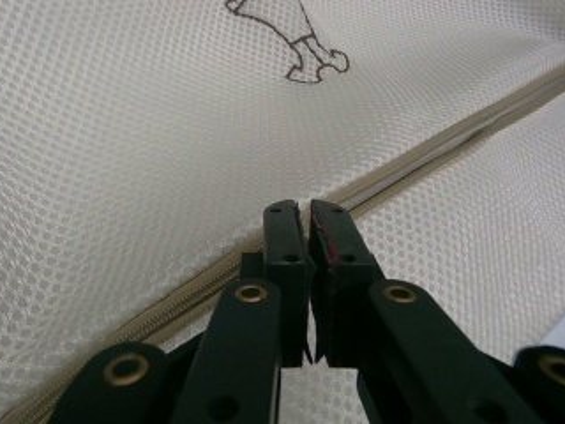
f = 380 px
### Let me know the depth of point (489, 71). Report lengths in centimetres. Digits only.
23.5

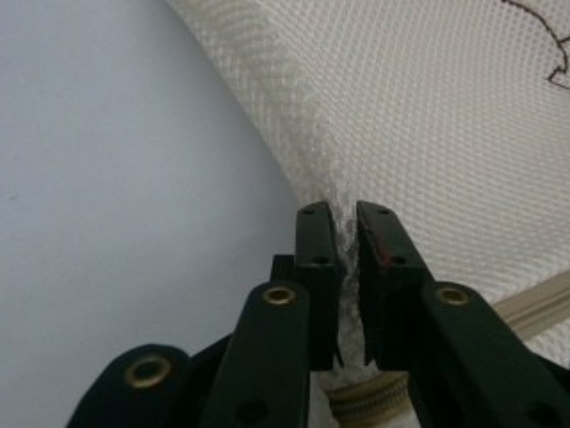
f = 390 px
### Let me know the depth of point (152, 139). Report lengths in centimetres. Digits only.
16.1

